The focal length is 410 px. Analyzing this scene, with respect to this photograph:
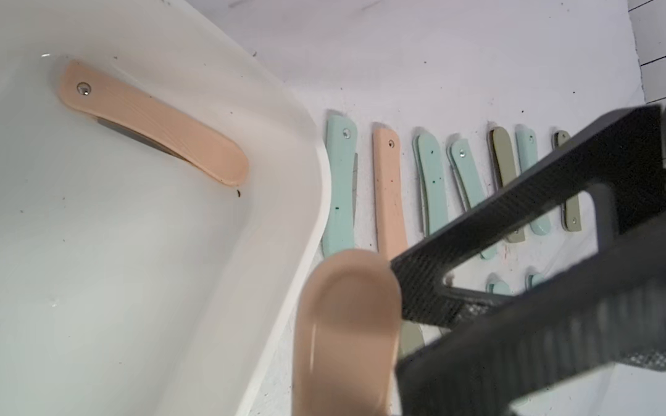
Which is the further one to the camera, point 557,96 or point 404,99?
point 557,96

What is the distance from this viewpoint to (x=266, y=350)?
17.3 centimetres

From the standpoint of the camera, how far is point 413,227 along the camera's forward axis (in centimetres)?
32.0

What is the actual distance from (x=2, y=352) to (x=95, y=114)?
107 millimetres

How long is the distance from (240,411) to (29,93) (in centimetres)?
16.5

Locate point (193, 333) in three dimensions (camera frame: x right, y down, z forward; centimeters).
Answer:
(-7.4, 6.2, 21.9)

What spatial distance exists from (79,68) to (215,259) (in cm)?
11.4

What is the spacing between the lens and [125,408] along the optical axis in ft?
0.64

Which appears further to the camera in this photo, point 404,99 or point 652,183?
point 404,99

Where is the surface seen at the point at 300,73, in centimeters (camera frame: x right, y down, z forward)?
(-2.2, -8.6, 28.0)

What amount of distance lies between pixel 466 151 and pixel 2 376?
0.33 metres

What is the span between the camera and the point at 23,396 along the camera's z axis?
0.569ft

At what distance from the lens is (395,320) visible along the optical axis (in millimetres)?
88

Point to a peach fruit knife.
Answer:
[344, 342]

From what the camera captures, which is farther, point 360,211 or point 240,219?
point 360,211

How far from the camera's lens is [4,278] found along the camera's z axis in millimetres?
175

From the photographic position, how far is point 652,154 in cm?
10.4

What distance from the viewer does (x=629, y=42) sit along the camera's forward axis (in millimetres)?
609
